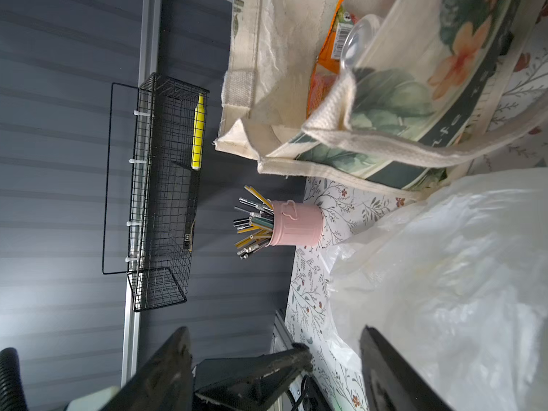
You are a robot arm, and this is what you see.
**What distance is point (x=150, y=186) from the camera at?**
52.8 cm.

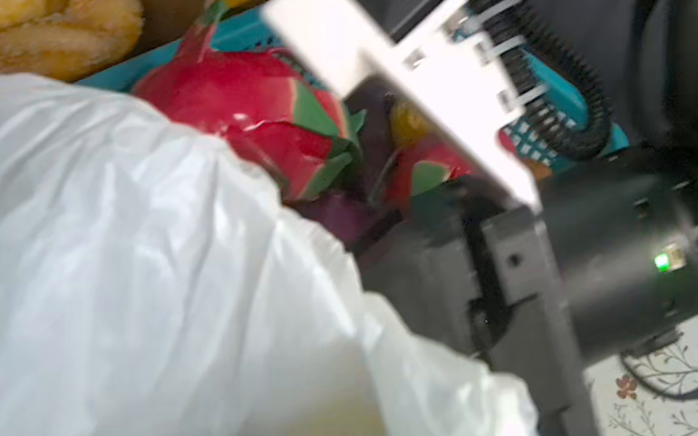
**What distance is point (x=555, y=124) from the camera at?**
18.7 cm.

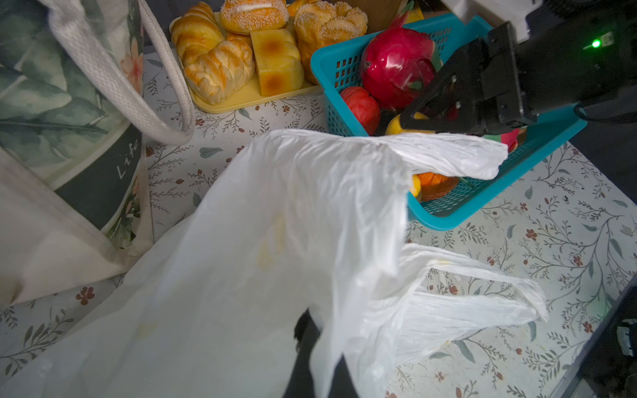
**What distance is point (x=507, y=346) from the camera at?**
29.1 cm.

